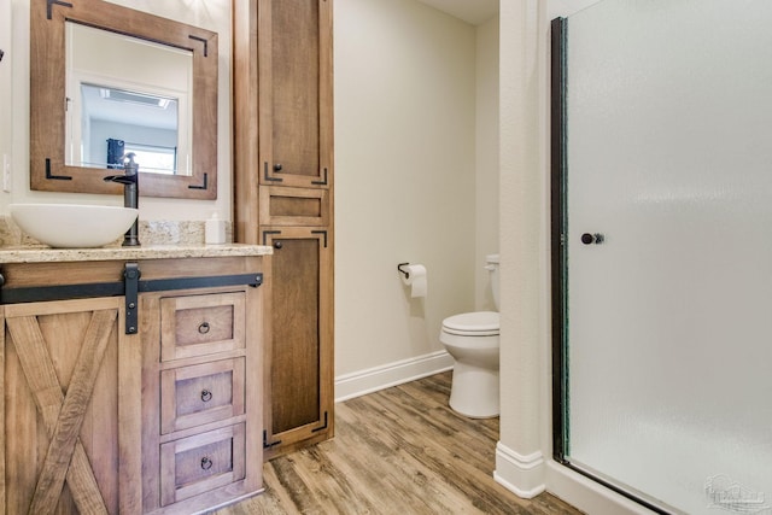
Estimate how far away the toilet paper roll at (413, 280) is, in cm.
276.8
